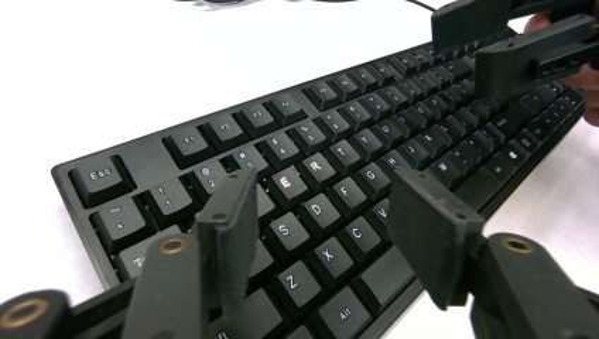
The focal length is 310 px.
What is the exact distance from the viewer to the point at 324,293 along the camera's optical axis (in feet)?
0.399

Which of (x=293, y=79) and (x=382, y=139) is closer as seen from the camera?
(x=382, y=139)

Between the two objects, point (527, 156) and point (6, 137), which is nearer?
point (6, 137)

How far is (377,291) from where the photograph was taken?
4.99 inches

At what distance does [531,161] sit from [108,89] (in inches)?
10.81

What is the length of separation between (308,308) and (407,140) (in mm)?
118

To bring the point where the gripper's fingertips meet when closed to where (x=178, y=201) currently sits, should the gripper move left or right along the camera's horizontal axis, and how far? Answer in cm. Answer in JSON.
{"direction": "left", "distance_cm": 5.8}

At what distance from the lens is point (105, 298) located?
6.2cm

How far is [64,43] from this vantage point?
18.3 cm

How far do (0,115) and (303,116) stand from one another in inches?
5.82

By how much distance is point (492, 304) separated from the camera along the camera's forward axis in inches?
2.40

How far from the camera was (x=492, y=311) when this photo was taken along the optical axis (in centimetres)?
6.1

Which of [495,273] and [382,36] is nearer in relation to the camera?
[495,273]

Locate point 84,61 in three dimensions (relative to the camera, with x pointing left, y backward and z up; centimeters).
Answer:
(12.7, -17.9, 6.4)

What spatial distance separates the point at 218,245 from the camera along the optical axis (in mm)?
70

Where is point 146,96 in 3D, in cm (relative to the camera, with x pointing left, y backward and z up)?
(8.8, -17.6, 4.2)

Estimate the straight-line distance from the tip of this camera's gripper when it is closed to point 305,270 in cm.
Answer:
3.5

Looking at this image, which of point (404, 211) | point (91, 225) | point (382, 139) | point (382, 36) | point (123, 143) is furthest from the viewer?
point (382, 36)

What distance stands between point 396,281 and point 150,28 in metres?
0.221

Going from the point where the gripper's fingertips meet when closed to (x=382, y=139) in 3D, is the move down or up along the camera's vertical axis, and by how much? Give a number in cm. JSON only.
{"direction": "up", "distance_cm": 2.5}

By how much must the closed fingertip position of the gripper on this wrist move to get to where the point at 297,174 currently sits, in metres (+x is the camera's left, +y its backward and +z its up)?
(0.011, -0.032, 0.005)

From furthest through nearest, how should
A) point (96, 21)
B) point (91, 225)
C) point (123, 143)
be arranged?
point (96, 21)
point (123, 143)
point (91, 225)

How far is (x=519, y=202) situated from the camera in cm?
20.7

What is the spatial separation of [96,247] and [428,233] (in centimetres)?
11.1

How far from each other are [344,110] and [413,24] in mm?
202

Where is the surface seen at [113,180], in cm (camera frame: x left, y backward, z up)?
(7.3, -12.1, -0.4)

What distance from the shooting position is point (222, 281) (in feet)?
0.242
